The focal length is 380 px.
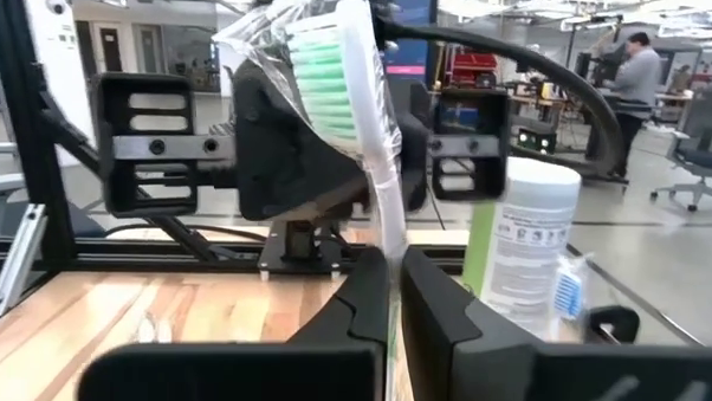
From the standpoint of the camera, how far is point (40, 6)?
119.47 inches

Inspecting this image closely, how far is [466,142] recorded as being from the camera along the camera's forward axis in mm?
196

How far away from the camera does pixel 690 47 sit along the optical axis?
178.52 inches

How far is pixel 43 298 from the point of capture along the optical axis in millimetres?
502

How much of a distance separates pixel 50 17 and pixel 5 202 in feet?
9.601

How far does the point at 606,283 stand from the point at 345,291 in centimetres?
267.3

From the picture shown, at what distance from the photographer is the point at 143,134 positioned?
0.166m

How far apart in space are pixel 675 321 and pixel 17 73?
2.608m

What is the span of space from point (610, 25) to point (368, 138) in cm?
592.9

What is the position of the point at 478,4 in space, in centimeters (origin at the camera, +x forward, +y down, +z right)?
(484.4, -251.6, 156.8)

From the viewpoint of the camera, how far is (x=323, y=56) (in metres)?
0.093

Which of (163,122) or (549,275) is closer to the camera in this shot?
(163,122)

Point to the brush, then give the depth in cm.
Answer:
(331, 72), 9.3 cm

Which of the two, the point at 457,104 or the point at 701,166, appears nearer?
the point at 457,104

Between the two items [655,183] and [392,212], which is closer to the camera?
[392,212]

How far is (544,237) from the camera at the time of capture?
1.296 feet

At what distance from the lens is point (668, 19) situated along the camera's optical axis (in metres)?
4.530

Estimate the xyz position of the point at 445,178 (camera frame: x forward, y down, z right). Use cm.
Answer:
(20.3, -1.2, 4.7)
